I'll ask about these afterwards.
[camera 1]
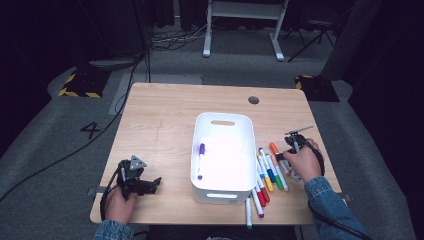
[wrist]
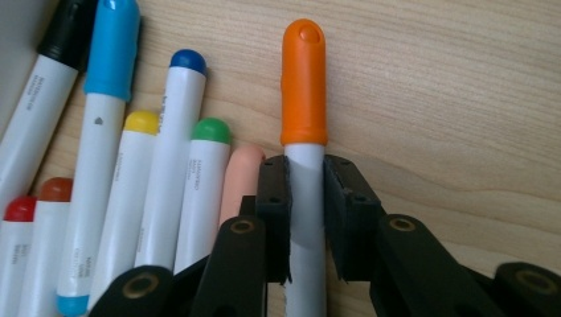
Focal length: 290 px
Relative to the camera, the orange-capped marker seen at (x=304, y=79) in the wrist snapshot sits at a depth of 9 centimetres.
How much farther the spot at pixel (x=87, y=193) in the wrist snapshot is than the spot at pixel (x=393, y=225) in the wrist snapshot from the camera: 4 centimetres.
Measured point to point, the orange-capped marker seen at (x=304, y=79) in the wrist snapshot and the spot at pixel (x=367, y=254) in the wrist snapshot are 5 centimetres apart.
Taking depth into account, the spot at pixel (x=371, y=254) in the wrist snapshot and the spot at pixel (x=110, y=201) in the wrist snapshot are 10 centimetres apart.
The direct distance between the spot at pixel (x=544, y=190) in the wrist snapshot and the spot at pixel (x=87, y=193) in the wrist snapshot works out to 17 centimetres.
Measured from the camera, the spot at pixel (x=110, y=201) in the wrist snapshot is 11 centimetres away.
